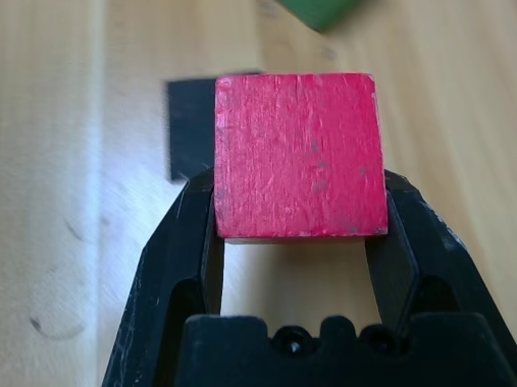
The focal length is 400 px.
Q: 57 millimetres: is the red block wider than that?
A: nope
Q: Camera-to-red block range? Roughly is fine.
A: roughly 96 millimetres
